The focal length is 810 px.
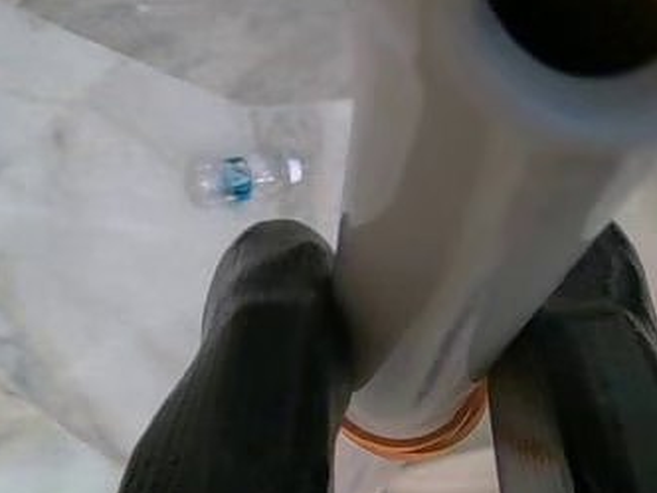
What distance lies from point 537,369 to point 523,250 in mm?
11

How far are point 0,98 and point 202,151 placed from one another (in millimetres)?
222

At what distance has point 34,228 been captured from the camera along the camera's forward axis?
816 mm

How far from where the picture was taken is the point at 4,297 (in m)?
0.776

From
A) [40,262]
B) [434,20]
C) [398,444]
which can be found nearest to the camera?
[434,20]

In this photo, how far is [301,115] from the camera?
974 mm

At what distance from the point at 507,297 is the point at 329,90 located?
958 millimetres

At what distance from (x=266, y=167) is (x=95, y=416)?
13.18 inches

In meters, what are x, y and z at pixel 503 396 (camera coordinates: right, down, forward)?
(0.018, 0.015, 0.082)

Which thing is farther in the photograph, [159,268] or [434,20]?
[159,268]

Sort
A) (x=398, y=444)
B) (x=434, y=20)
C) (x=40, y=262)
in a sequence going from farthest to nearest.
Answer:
1. (x=40, y=262)
2. (x=398, y=444)
3. (x=434, y=20)

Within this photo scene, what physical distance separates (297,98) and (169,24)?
18.0 centimetres

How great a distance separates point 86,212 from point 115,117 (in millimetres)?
125

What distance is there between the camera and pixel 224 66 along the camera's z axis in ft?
3.207

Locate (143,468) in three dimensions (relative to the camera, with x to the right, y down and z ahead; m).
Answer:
(-0.015, 0.017, 0.064)

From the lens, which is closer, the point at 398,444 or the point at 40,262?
the point at 398,444

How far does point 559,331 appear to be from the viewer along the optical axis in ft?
0.231

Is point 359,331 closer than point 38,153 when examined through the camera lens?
Yes

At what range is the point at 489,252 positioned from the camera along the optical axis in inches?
2.58

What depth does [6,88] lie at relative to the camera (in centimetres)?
88.1

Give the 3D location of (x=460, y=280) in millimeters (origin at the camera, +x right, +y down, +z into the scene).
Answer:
(11, 3, 68)

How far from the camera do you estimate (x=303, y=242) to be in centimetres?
9.7

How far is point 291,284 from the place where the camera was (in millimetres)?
81
